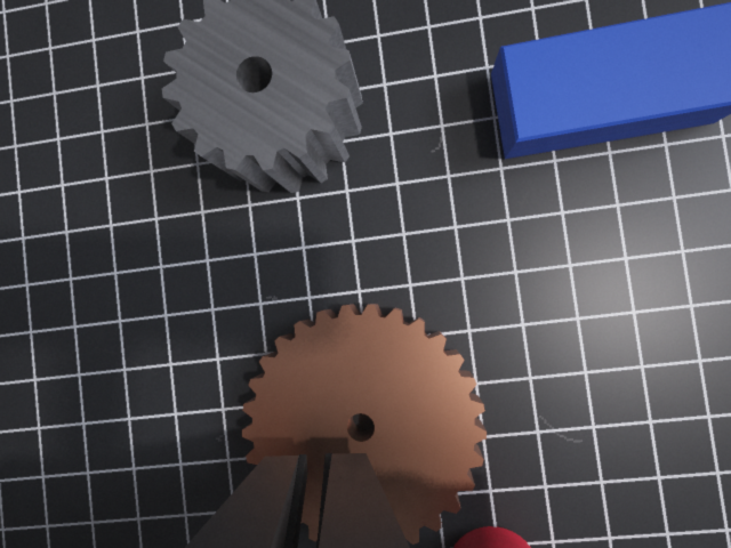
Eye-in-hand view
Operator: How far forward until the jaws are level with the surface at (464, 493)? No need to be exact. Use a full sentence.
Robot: Ignoring sideways offset, the surface at (464, 493) is ahead of the fingertips along the gripper's axis by 0.01 meters.
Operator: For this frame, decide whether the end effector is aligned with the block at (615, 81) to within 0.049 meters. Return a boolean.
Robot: False
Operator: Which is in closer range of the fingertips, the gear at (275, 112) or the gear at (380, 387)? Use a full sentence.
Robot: From the fingertips, the nearer of the gear at (275, 112) and the gear at (380, 387) is the gear at (380, 387).
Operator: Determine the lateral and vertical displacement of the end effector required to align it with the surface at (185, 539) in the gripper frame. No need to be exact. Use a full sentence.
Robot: To line the gripper up with the surface at (185, 539), it should move 0.03 meters left and 0.03 meters down.
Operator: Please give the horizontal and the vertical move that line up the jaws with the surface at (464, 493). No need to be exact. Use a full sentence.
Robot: The alignment correction needed for the surface at (464, 493) in the gripper frame is 0.03 meters right and 0.02 meters down.
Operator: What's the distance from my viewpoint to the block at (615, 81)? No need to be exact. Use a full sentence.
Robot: The block at (615, 81) has a depth from the camera of 0.10 meters.
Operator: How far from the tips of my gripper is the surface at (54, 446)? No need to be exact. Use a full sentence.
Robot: The distance from the fingertips to the surface at (54, 446) is 0.07 meters.
